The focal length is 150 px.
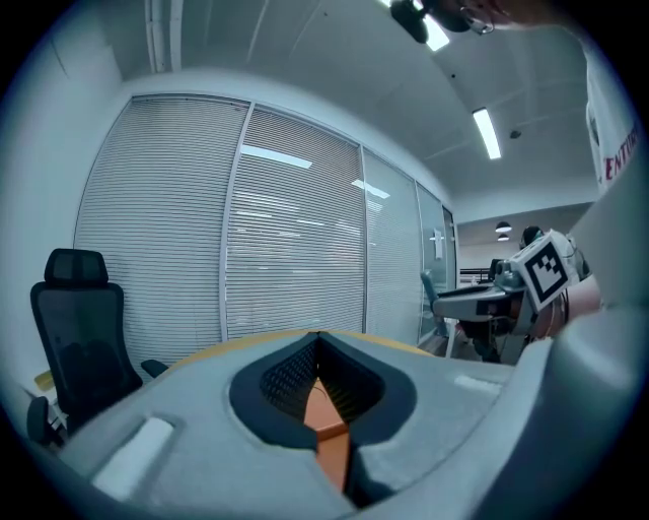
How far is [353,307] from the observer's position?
1234mm

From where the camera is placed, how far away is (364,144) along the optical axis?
1.42 meters

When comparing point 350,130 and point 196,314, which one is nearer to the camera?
point 196,314

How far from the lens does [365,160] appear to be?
56.51 inches

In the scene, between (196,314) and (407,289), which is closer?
(196,314)

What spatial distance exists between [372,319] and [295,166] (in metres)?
1.46

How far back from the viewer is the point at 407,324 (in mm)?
1650

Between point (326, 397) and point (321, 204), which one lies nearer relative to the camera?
point (326, 397)

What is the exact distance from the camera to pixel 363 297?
1.30m

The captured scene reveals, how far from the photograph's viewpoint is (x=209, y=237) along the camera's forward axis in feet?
2.45

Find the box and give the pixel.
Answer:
(327, 437)

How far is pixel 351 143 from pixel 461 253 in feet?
13.63

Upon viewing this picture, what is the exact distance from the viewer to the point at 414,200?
189.3 cm

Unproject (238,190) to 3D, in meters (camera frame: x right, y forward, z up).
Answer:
(-0.521, 0.830, 0.417)

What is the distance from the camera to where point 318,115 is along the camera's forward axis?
1174 millimetres

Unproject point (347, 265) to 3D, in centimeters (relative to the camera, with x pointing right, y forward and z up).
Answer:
(19.3, 122.1, -6.1)

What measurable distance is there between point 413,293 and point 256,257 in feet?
5.93

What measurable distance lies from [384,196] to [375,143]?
73.6 centimetres
